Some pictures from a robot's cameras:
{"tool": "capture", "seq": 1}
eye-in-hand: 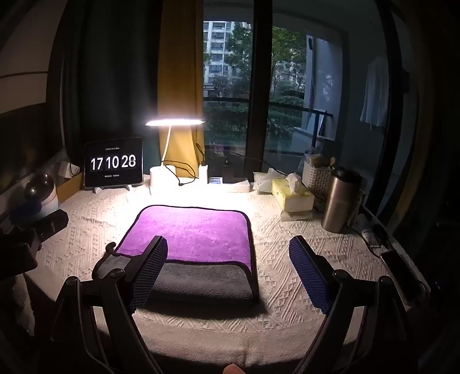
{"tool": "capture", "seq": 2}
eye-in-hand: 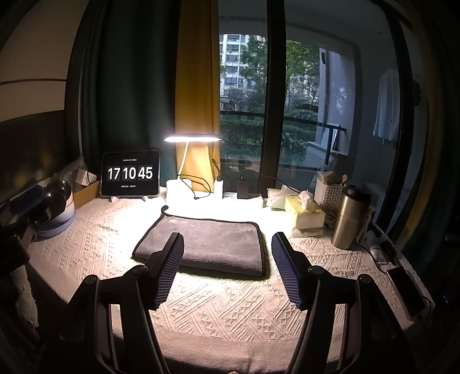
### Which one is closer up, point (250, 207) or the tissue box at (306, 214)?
Of point (250, 207) and the tissue box at (306, 214), nearest the camera position is the tissue box at (306, 214).

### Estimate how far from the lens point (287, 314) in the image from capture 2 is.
Point (287, 314) in the image from capture 2 sits 24.5 centimeters from the camera.

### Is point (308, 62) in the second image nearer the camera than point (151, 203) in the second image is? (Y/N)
N

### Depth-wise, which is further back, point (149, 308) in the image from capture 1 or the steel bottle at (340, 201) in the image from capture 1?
As for point (149, 308) in the image from capture 1 and the steel bottle at (340, 201) in the image from capture 1, the farther away is the steel bottle at (340, 201) in the image from capture 1.

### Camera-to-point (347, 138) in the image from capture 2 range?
Relative to the camera, point (347, 138) in the image from capture 2 sits at a depth of 194.3 centimeters.

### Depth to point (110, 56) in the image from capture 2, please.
Point (110, 56) in the image from capture 2 appears at a camera distance of 47.0 centimeters.

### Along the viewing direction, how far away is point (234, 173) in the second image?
In camera coordinates, point (234, 173) in the second image has a depth of 76.6 centimeters.

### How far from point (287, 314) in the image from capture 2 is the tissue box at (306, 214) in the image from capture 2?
Straight-line distance, the tissue box at (306, 214) in the image from capture 2 to point (287, 314) in the image from capture 2: 28.2 centimeters.

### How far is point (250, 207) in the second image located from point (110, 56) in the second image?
The estimated distance from point (110, 56) in the second image to point (250, 207) in the second image is 87.0 centimeters.

